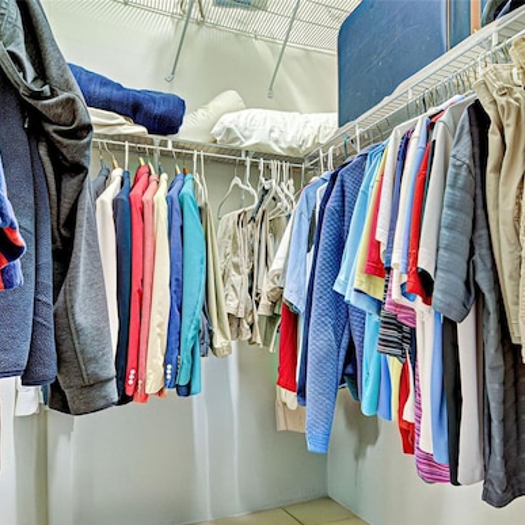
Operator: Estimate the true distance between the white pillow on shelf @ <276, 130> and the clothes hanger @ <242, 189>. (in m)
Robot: In the real scene, the white pillow on shelf @ <276, 130> and the clothes hanger @ <242, 189> are separated by 0.274 m, point to point.
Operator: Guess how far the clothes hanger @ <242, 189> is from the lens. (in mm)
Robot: The clothes hanger @ <242, 189> is at a depth of 3104 mm.
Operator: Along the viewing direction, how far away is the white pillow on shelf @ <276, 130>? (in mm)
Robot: The camera is separated from the white pillow on shelf @ <276, 130> by 3016 mm.
